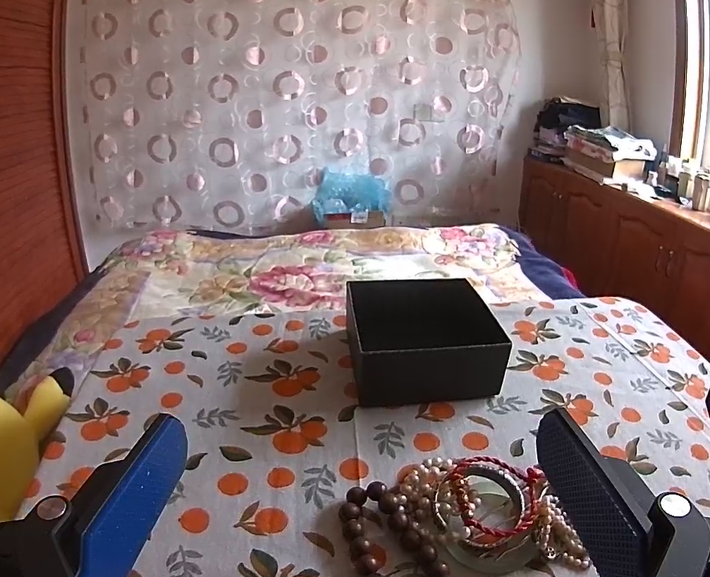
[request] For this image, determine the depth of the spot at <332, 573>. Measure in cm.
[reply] That's 21.6 cm.
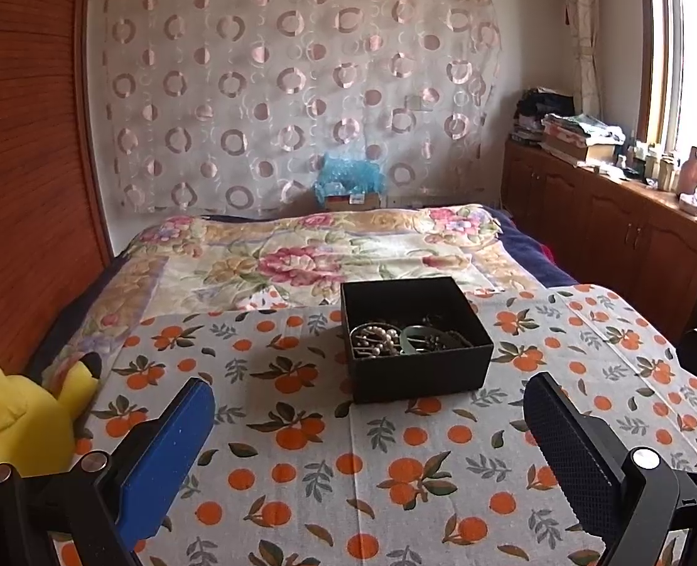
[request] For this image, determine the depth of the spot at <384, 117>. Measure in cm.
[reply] That's 202.3 cm.
